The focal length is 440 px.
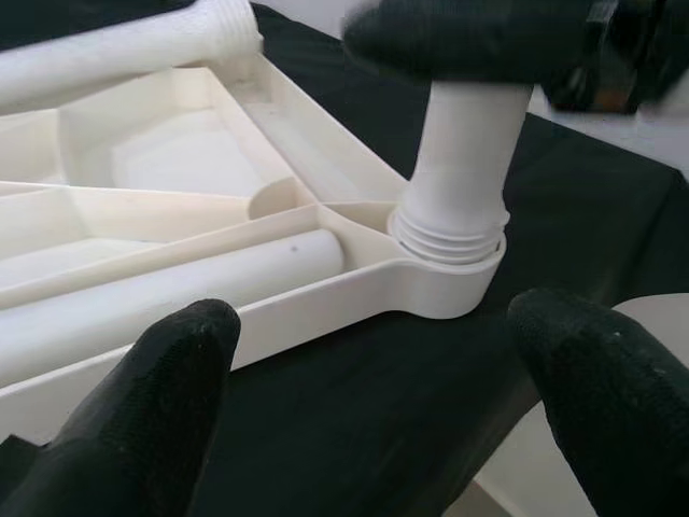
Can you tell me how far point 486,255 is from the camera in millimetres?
184

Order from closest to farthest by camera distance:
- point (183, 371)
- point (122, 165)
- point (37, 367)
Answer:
point (183, 371) → point (37, 367) → point (122, 165)

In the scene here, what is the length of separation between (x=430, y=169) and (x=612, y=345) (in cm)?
10.7

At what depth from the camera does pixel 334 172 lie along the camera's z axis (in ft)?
0.930

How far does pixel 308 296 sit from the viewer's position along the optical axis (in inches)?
6.41

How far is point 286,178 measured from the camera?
21.2cm

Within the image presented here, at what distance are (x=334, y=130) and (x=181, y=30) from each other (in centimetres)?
14.8

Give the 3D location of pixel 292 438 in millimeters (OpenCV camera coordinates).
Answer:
(-22, 70, 166)

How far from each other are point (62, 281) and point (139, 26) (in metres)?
0.225

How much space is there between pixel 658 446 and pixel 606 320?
0.022 m

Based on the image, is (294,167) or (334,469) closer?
(334,469)

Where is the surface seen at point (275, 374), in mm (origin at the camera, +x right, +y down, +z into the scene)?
(-32, 49, 184)

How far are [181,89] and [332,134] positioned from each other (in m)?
0.135

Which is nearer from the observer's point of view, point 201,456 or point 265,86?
point 201,456

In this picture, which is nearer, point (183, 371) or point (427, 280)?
point (183, 371)

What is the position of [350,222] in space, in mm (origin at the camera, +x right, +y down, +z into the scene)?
(0, -16, 191)

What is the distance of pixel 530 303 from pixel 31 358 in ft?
0.512

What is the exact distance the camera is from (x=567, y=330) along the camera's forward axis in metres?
0.078

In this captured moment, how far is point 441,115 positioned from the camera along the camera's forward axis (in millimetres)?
145

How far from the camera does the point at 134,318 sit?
155 millimetres

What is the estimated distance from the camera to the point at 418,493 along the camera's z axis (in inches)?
6.44

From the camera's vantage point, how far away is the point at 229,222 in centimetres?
20.7

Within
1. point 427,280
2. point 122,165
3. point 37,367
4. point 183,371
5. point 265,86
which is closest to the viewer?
point 183,371
